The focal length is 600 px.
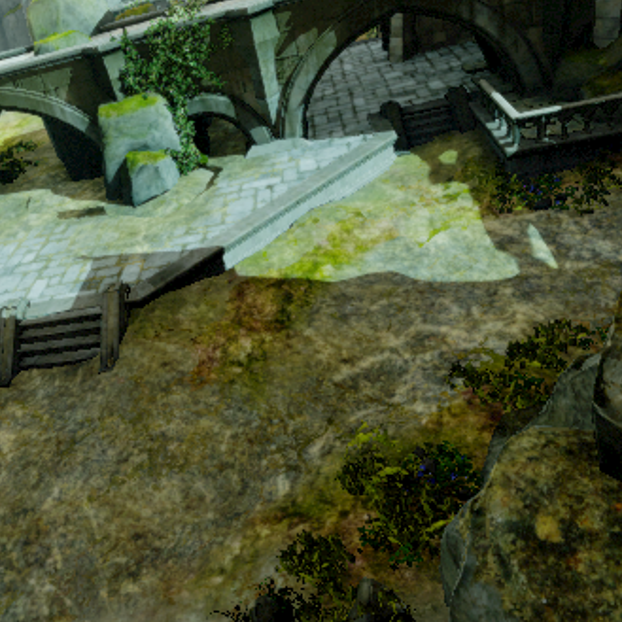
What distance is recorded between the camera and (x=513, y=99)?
69.8 feet

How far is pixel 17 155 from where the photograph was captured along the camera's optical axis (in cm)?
2707

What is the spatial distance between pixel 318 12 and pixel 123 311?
11741 millimetres

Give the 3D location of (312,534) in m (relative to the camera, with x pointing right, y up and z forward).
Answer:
(-0.06, -3.67, 10.42)

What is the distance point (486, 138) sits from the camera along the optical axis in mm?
20739

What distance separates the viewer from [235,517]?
11497mm

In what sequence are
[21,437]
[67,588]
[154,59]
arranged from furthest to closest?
[154,59] > [21,437] > [67,588]

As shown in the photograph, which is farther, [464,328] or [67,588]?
[464,328]

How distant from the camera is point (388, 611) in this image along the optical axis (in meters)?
7.65

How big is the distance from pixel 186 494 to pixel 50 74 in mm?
15891

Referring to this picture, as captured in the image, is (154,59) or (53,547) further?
(154,59)

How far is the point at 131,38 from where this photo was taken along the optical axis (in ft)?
63.1

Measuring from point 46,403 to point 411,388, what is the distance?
27.7 ft

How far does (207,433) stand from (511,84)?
1626cm

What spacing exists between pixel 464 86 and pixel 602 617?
75.5 feet

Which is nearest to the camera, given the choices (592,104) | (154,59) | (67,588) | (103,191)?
(67,588)

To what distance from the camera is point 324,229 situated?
18330 millimetres

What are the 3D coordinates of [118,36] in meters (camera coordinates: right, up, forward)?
(-6.59, 9.37, 19.33)

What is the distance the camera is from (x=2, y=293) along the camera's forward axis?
1677cm

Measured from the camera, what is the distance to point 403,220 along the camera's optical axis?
18430mm

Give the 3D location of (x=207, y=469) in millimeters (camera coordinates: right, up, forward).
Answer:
(-2200, -3234, 12426)

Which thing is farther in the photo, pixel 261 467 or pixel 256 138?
pixel 256 138

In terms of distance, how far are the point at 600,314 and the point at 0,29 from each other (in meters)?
52.0
